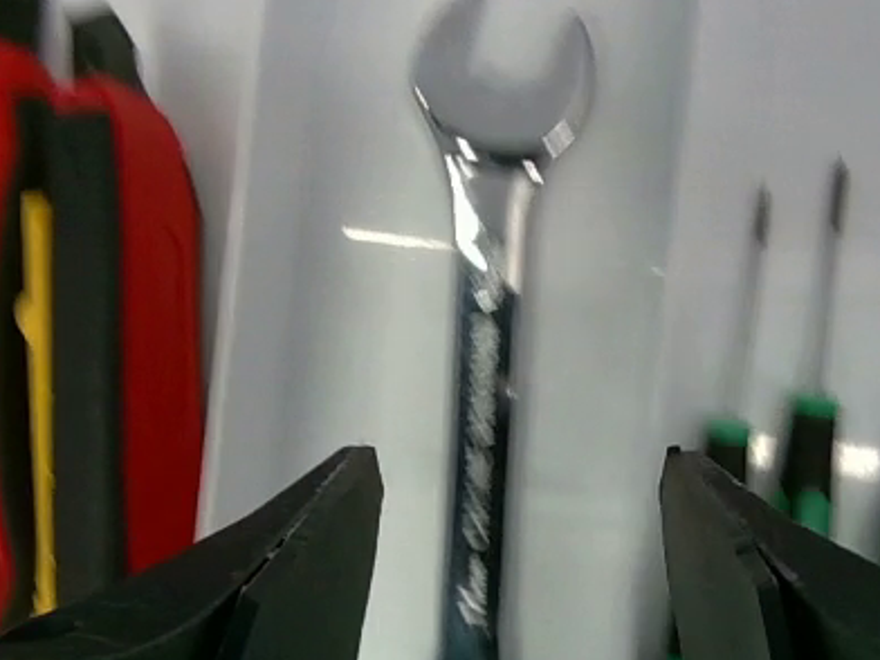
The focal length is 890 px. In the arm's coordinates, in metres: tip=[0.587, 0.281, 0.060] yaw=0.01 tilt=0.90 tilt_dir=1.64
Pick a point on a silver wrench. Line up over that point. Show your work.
Silver wrench: pixel (488, 416)
Where the gripper would land: (531, 449)
Error right in the image ≈ -0.009 m
Error up in the image ≈ 0.008 m
Image right, in the arm's axes = (cos(yaw), sin(yaw)) = (cos(0.01), sin(0.01)) = (1.000, 0.010)
Image up, in the arm's axes = (-sin(yaw), cos(yaw)) = (-0.010, 1.000)
Move = error right × image right + error up × image up = -0.009 × (1.000, 0.010) + 0.008 × (-0.010, 1.000) = (-0.009, 0.008) m
New position = tip + move = (0.587, 0.281) + (-0.009, 0.008) = (0.578, 0.289) m
Length of the move = √((-0.009)² + 0.008²) = 0.012 m
Lined up before the move (within 0.02 m)? 0.012 < 0.02, so yes
